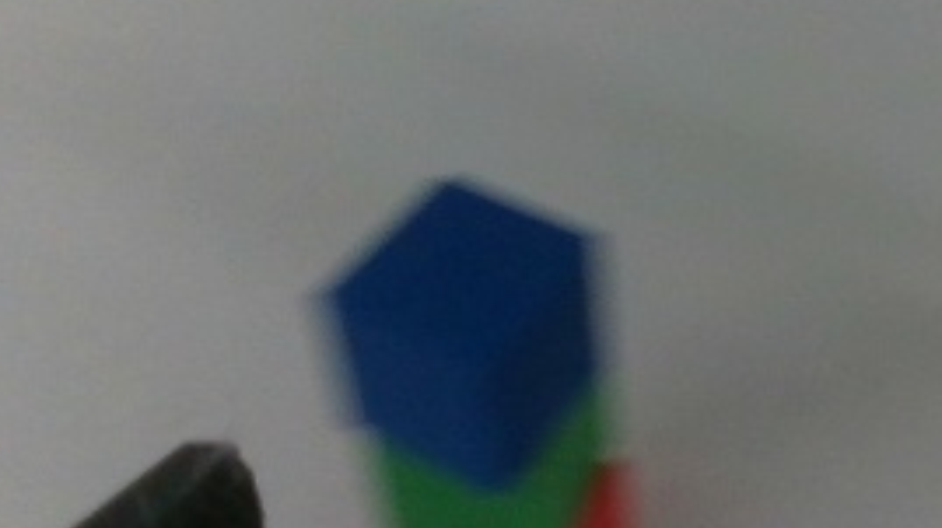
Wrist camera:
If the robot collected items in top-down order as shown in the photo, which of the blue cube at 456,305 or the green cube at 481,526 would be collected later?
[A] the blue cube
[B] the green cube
[B] the green cube

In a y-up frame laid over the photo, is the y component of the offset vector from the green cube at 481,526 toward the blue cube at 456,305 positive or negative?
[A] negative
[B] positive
[B] positive

